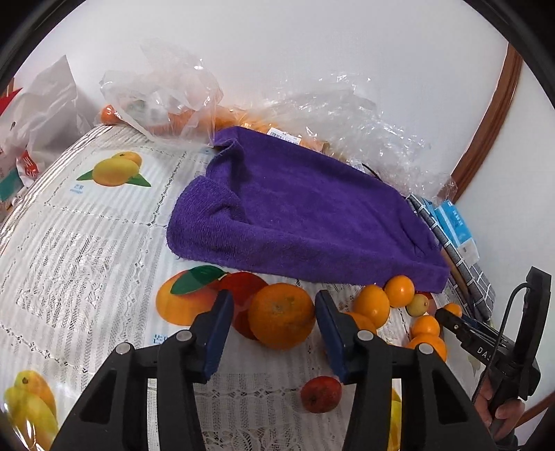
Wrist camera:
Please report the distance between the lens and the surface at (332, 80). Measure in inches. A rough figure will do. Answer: about 13 in
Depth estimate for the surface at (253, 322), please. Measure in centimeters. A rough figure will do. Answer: about 12 cm
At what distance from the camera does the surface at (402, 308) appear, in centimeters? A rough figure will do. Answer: about 20 cm
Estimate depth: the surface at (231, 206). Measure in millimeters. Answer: about 140 mm
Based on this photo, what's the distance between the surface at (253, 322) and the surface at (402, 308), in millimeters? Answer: about 175 mm
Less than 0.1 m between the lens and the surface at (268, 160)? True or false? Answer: false
